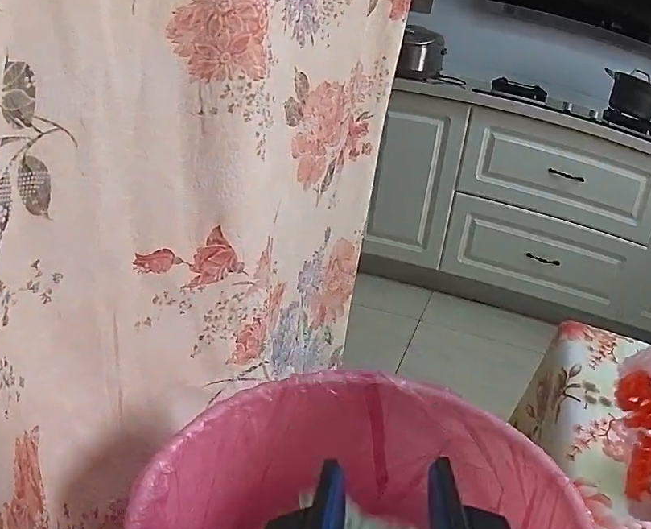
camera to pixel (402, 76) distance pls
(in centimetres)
approx. 177.7 centimetres
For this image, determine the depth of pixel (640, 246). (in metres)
approx. 1.517 metres
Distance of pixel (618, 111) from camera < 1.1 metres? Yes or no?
no
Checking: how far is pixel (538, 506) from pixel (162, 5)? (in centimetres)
approx. 35.8 centimetres
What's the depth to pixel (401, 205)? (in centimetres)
approx. 182.7 centimetres
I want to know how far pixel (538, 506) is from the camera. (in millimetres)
approx. 243 millimetres
